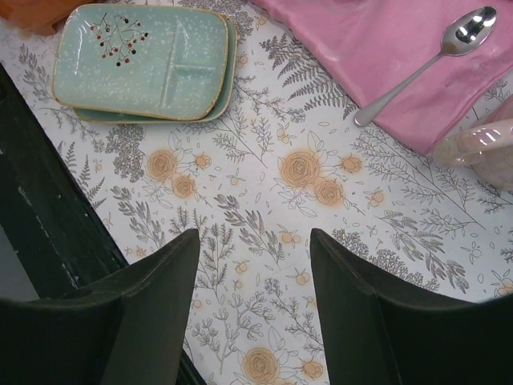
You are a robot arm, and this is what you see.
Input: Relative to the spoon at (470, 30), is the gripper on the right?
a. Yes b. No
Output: b. No
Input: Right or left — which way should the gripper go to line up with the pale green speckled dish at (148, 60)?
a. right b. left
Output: b. left
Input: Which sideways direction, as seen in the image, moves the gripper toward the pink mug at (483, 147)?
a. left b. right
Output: b. right
